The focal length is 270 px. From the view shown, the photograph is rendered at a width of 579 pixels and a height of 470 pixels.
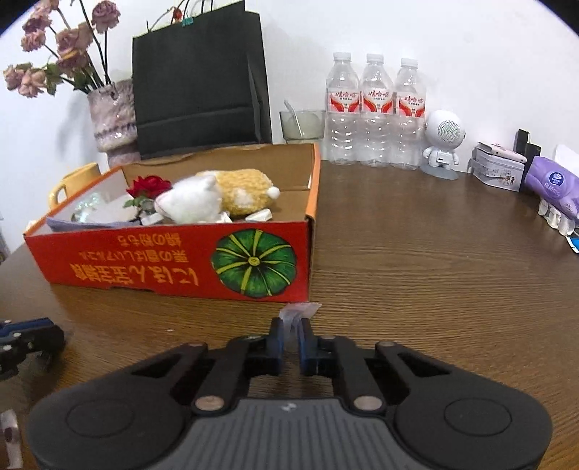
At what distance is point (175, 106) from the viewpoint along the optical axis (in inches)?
15.87

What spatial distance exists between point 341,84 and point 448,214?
29.5 cm

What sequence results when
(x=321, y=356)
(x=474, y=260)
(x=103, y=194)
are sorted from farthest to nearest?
(x=103, y=194) > (x=474, y=260) > (x=321, y=356)

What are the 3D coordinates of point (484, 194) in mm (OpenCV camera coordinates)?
(353, -120, 388)

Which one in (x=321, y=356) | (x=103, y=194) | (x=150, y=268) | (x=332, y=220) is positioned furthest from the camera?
(x=103, y=194)

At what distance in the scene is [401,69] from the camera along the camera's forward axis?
38.9 cm

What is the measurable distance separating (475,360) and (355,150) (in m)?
0.44

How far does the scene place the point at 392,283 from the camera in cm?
21.8

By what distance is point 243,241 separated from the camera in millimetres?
170

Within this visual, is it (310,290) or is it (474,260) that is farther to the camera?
(474,260)

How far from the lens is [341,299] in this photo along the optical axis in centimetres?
20.6

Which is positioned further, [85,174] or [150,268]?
[85,174]

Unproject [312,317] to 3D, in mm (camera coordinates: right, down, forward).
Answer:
(16, 42, 192)

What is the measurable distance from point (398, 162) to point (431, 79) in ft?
0.67

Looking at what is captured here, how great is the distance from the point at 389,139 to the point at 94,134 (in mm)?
623

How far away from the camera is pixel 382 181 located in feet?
1.38

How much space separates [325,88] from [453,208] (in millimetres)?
338

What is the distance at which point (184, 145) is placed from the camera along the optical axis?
0.45 m

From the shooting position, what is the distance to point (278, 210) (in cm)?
33.4

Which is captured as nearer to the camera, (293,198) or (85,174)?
(293,198)

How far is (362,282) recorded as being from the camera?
221 millimetres

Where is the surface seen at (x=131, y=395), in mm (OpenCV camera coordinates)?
(-40, 34, 52)

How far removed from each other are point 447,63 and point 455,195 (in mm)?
296
